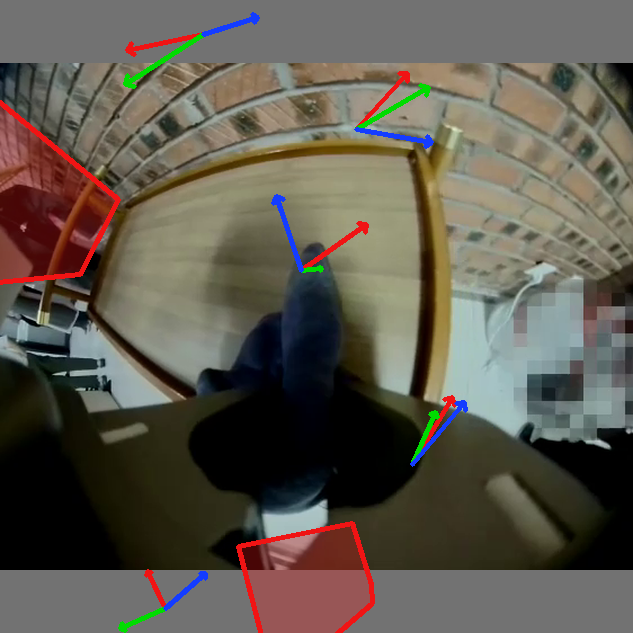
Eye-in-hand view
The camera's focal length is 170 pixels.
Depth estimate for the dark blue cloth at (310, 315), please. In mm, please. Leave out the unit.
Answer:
91
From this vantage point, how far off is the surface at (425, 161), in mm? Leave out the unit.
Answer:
107
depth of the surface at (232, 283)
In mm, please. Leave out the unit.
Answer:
141
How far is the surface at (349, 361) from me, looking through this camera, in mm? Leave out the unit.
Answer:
113
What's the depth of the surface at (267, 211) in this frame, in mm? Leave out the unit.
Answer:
146
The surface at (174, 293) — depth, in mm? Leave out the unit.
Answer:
157
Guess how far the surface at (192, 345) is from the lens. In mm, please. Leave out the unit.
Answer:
141
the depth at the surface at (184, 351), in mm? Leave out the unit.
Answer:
142
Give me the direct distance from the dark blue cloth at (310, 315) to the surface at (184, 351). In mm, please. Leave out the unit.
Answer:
143
